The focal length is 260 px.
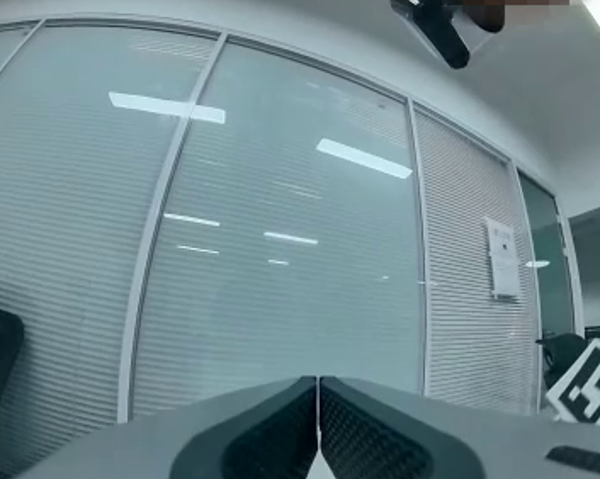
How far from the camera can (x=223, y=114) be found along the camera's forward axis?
0.982 meters

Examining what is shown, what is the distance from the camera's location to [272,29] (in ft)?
3.991

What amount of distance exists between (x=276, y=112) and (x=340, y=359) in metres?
1.029

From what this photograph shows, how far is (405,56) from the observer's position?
154.1 centimetres

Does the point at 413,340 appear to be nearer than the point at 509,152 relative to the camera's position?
Yes

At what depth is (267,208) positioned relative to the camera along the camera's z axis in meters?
0.927

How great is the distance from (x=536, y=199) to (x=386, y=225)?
69.15 inches

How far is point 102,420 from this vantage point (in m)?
0.579

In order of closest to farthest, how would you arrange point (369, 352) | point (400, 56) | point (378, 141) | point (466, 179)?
1. point (369, 352)
2. point (378, 141)
3. point (466, 179)
4. point (400, 56)

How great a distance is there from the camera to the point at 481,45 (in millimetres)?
1475

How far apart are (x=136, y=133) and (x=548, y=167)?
331.1 cm

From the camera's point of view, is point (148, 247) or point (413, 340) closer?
point (148, 247)

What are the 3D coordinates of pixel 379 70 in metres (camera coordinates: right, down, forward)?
(0.471, -1.042, 1.380)

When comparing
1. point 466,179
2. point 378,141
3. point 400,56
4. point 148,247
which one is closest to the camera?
point 148,247

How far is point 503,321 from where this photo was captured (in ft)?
3.764

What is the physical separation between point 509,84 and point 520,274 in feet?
6.741

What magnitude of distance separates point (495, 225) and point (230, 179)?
1.477 metres

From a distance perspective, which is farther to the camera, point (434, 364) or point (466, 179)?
point (466, 179)

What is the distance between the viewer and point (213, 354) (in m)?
0.743

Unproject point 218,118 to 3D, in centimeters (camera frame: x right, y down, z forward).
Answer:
(-32.9, -49.0, 97.2)

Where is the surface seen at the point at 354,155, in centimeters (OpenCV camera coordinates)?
(24.1, -38.2, 111.6)

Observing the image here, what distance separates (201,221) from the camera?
2.776ft

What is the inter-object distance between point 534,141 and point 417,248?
7.540 feet
